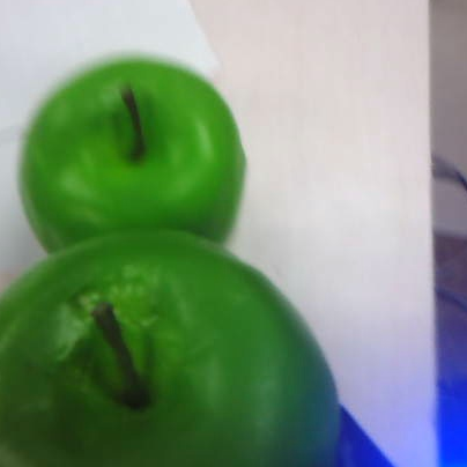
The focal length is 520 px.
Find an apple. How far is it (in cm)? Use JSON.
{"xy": [132, 147], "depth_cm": 16.5}
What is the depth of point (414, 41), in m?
0.27
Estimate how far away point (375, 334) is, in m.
0.21
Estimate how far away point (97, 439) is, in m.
0.08
